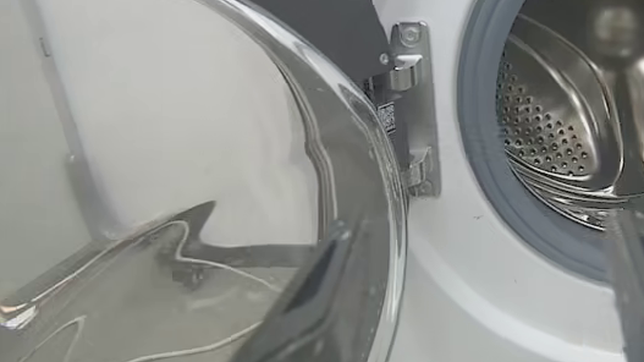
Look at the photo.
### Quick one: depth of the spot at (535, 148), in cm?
I'd estimate 82.6 cm.

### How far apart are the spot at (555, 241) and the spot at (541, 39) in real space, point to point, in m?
It's about 0.388 m.

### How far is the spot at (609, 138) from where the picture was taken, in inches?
Approximately 31.4 in.

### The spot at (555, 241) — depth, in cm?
Somewhere near 49.2 cm.

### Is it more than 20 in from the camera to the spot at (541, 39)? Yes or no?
yes

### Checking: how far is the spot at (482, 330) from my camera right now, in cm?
It's 52.3 cm away.

